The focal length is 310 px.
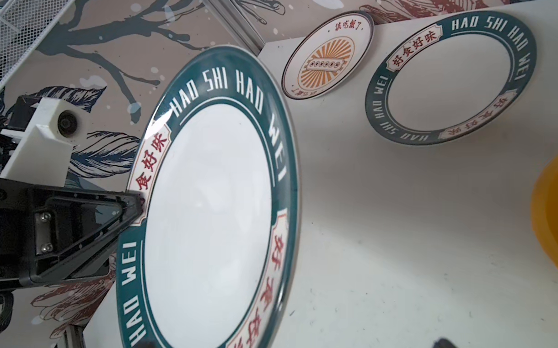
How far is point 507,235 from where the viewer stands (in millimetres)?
243

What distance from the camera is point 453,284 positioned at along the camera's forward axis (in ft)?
0.83

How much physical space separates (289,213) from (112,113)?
65.2cm

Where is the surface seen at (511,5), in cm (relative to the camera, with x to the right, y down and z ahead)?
(27.1, -18.4, 34.6)

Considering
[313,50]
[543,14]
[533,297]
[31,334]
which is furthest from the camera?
[31,334]

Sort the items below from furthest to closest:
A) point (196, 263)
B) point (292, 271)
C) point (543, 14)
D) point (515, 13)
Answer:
point (515, 13), point (543, 14), point (196, 263), point (292, 271)

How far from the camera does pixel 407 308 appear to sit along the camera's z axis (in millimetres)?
266

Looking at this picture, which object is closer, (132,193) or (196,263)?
(196,263)

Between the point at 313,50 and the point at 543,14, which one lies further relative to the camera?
the point at 313,50

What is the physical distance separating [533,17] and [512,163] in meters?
0.17

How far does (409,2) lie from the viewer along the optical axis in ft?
1.48

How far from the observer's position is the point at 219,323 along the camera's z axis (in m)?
0.15

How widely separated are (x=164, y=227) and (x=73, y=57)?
1.781 feet

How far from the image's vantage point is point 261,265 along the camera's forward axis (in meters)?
0.13

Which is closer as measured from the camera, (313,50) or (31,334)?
(313,50)

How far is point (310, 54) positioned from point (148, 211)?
0.44 meters

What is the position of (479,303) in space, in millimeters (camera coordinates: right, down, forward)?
(159, 97, 234)

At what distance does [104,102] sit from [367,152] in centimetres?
53.8

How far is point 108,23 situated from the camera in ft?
2.02

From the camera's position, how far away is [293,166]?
0.371 feet

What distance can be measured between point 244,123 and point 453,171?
0.24m

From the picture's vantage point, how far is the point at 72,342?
62.6cm

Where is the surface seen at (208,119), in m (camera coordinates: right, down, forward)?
(-0.042, -0.030, 0.188)
